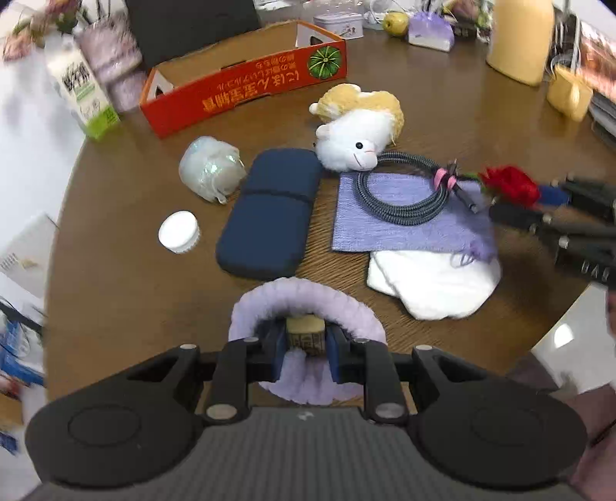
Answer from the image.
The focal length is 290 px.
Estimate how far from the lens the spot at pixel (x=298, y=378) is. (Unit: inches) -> 5.6 inches
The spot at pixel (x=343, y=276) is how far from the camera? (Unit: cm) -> 23.0 centimetres
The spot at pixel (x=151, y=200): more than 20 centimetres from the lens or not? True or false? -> True
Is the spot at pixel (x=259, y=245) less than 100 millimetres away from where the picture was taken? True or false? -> False
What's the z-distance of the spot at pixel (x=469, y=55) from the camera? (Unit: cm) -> 47.4 centimetres
